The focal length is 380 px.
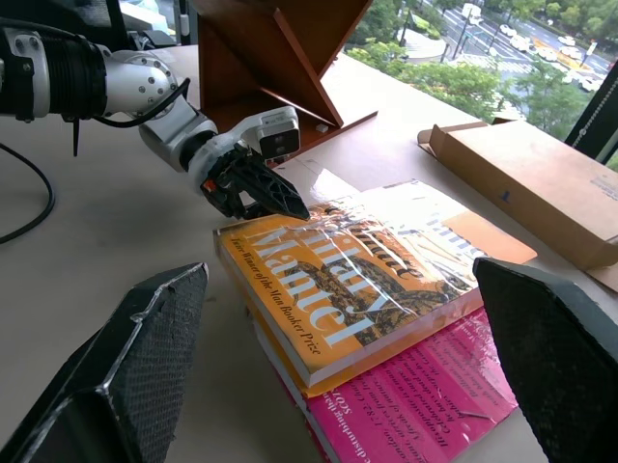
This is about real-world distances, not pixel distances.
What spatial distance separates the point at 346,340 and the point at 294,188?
14.4 centimetres

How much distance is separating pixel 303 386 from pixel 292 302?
54 millimetres

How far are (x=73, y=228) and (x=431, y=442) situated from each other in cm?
34.6

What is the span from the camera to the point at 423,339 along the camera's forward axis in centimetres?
27.1

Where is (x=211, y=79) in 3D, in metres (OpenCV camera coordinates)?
(-0.125, -0.209, 0.522)

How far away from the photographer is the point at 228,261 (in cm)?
29.3

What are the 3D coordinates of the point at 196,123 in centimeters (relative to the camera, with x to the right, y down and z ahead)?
(-9.8, -9.9, 34.9)

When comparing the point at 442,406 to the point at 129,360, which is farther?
the point at 442,406

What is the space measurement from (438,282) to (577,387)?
0.759 ft

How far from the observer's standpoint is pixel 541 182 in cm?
47.0

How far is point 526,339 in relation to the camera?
78mm

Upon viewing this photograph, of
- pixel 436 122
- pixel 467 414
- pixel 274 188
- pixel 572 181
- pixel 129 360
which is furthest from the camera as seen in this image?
pixel 436 122

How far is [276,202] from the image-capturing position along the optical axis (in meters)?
0.31

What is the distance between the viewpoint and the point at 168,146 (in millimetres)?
343

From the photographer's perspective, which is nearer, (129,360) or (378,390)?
(129,360)

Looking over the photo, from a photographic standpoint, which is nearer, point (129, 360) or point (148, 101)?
point (129, 360)

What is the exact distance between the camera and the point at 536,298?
0.246 ft

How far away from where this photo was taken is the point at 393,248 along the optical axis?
0.31m

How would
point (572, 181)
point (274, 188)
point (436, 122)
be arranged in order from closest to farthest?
point (274, 188), point (572, 181), point (436, 122)

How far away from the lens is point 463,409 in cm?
23.6

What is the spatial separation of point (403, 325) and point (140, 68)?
0.29 meters

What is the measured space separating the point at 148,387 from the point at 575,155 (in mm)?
653

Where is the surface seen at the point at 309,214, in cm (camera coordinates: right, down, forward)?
(0.5, -1.4, 32.6)
